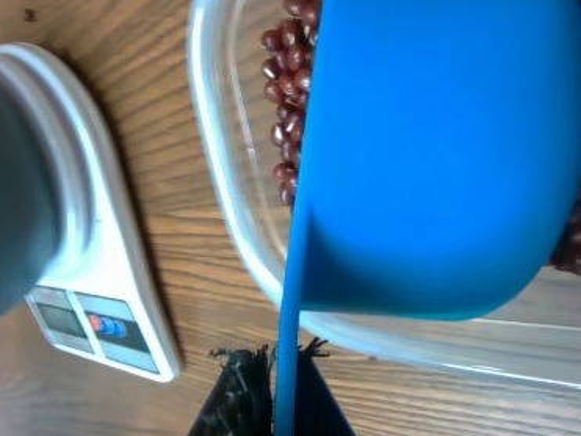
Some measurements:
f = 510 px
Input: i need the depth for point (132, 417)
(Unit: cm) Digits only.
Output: 39.4
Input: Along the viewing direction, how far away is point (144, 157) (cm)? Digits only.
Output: 28.1
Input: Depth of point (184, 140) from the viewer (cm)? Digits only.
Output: 25.7
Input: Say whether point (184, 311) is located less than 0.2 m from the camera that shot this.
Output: No
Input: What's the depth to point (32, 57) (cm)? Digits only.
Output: 27.5
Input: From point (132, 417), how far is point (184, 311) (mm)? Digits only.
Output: 142
